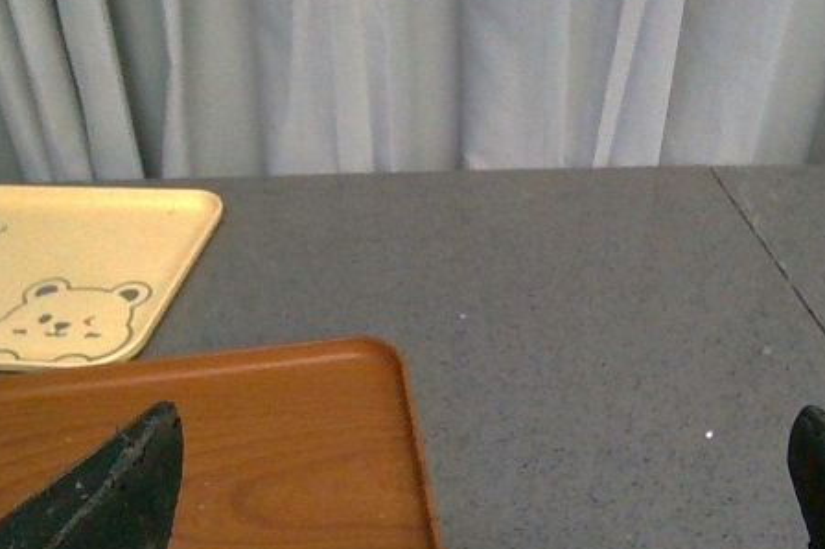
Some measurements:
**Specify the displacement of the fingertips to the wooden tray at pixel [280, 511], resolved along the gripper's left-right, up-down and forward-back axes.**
Seen from the gripper's frame, the fingertips reach the wooden tray at pixel [280, 511] by moving 8.2 cm left, 22.6 cm down and 18.1 cm forward.

